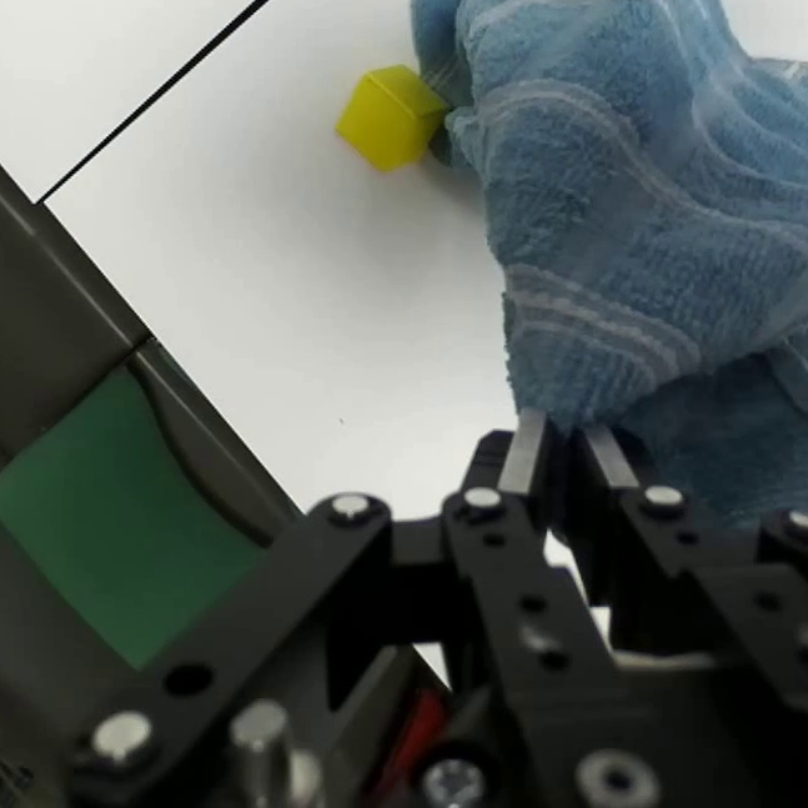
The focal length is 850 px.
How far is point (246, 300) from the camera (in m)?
0.781
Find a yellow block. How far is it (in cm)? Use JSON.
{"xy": [390, 123], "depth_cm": 59.1}
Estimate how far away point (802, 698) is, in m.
0.080
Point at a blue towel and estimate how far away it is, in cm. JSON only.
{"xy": [678, 322], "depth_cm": 16.6}
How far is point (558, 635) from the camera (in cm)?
9.2
